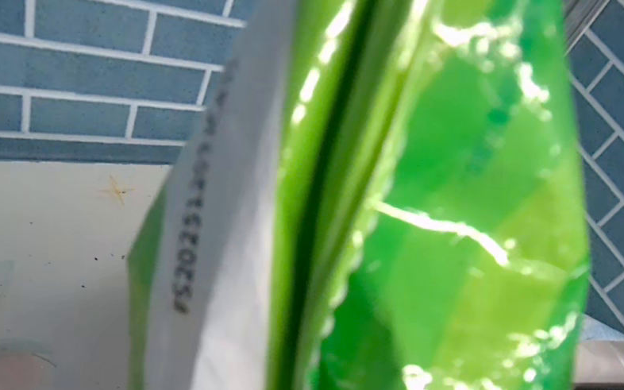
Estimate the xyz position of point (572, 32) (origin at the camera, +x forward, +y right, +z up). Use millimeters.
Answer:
(733, 310, 169)

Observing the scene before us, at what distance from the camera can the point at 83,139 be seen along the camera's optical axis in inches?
20.10

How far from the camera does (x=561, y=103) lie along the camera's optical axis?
0.200 ft

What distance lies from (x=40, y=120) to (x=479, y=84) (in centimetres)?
49.1

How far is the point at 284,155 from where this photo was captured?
0.05m

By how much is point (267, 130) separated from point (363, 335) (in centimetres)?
2.2

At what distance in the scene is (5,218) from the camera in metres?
0.42

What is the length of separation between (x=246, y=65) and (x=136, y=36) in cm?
45.2

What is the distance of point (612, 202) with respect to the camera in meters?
0.68

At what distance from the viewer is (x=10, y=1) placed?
0.41 metres

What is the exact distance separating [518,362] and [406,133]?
0.03m

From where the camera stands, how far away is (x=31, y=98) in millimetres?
461

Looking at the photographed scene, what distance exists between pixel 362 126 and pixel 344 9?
0.033 feet

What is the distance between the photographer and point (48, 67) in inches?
17.91

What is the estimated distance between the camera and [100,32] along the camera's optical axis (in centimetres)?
46.0

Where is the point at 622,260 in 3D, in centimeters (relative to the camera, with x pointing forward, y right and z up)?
(66.6, 37.1, -7.8)

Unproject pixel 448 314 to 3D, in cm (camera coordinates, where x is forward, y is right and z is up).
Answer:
(5.6, 1.4, -1.2)
